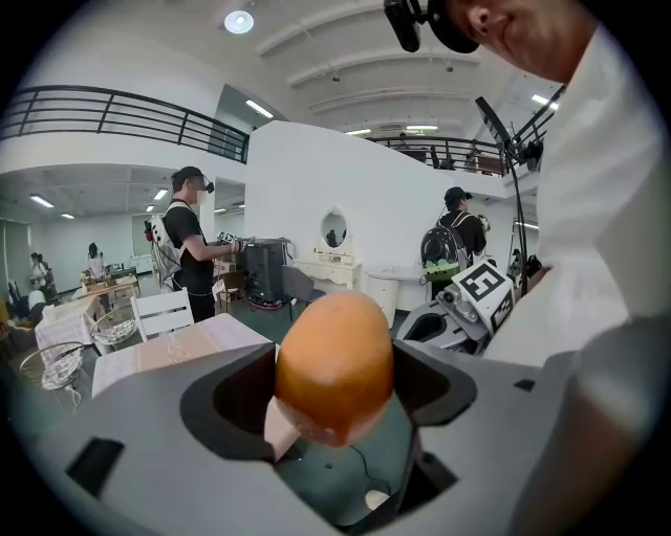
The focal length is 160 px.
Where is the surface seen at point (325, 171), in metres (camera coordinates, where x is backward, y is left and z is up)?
(-2.403, 0.166, 1.590)

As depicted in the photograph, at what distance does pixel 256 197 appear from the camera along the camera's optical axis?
3055 millimetres

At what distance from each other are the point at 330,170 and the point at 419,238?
5.769 feet

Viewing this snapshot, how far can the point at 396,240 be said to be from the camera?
216.7 cm

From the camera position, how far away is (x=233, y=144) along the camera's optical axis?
276.5 centimetres

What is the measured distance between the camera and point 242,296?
8.455ft

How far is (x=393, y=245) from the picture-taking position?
7.208 ft

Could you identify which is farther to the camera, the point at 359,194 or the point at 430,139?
the point at 430,139

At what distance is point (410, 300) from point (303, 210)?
2306 millimetres

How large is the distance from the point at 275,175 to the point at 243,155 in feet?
4.35

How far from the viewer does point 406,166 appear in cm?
193.9

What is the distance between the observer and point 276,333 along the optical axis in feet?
5.86

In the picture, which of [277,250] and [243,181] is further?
[243,181]

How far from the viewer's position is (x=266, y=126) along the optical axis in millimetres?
2679

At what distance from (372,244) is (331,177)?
4.210 ft

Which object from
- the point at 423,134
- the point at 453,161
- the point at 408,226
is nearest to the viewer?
the point at 408,226

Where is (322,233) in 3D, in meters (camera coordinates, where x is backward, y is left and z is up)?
(-2.600, 0.219, 0.542)
